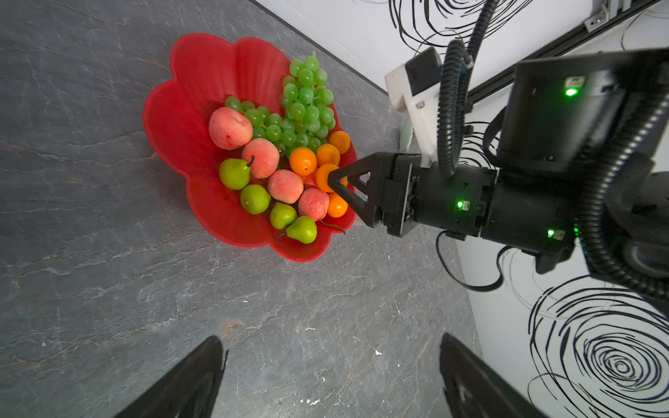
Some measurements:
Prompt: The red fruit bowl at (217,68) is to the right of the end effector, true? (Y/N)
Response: N

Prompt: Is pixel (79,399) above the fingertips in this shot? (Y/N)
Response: N

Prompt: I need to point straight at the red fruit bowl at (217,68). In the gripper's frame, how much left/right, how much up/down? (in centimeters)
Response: 12.5 centimeters left, 10.3 centimeters up

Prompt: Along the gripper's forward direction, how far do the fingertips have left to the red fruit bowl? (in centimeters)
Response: 23.1 centimeters

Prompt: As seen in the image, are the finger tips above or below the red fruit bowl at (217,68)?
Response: below

